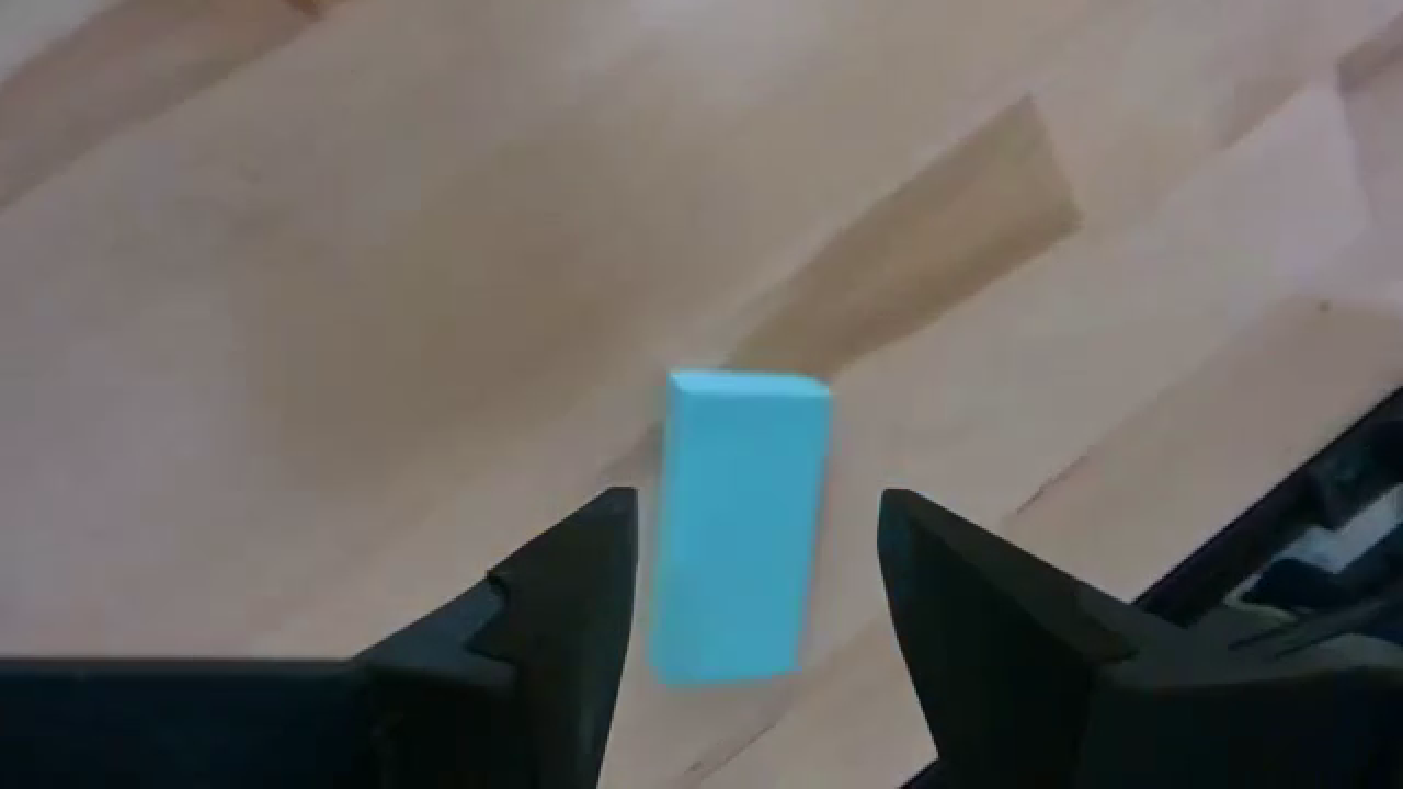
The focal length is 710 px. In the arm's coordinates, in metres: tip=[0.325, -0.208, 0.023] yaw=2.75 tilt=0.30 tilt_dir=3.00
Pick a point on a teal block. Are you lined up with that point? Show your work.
Teal block: at (744, 522)
Going straight down, the gripper lands at: (723, 468)
Error right in the image ≈ 0.005 m
Error up in the image ≈ -0.012 m
Image right, in the arm's axes = (cos(yaw), sin(yaw)) = (cos(2.75), sin(2.75)) = (-0.924, 0.382)
Image up, in the arm's axes = (-sin(yaw), cos(yaw)) = (-0.382, -0.924)
Move = error right · image right + error up · image up = 0.005 · (-0.924, 0.382) + (-0.012) · (-0.382, -0.924) = (0.000, 0.013) m
Target = tip + move = (0.325, -0.208) + (0.000, 0.013) = (0.325, -0.195) m
Distance to move = √(0.000² + 0.013²) = 0.013 m
Lined up (within 0.02 m)? 0.013 < 0.02, so yes
